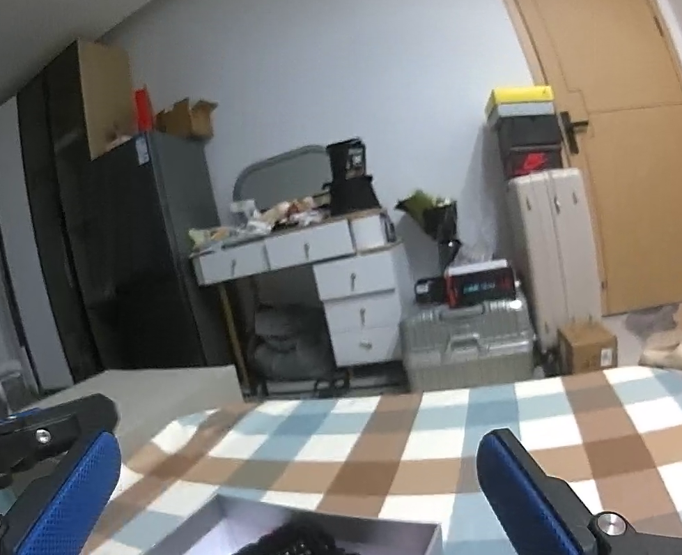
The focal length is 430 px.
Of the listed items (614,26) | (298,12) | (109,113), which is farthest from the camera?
(109,113)

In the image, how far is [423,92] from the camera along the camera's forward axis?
1.999 metres

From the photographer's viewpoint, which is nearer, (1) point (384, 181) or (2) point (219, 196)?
(1) point (384, 181)

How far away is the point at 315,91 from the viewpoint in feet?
7.081

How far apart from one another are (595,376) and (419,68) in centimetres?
191.1

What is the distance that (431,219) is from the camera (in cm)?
187.9

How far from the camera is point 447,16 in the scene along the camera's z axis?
6.181ft

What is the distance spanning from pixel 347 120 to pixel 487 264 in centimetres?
115.1

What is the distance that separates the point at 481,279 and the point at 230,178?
62.59 inches

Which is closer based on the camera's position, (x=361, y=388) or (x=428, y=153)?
(x=361, y=388)

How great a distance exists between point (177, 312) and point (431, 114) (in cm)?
162.0

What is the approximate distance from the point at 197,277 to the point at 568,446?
1.934m

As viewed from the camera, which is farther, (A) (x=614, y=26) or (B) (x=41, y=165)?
(B) (x=41, y=165)

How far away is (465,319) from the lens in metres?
1.429

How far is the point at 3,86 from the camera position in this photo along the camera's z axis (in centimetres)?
224.2

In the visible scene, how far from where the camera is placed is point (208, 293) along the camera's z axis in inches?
84.84

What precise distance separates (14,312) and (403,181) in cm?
290.9

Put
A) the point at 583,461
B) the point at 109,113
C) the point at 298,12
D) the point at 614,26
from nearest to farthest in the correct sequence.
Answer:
the point at 583,461 < the point at 614,26 < the point at 298,12 < the point at 109,113

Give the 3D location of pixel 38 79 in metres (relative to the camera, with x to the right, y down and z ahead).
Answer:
(-2.058, -1.442, 2.223)

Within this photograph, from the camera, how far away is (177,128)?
2.260 meters

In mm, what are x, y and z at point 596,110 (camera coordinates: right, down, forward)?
(1287, -842, 1755)

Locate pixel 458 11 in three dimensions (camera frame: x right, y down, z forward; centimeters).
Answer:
(63.4, -137.5, 186.0)

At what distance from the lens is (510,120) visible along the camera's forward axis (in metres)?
1.552
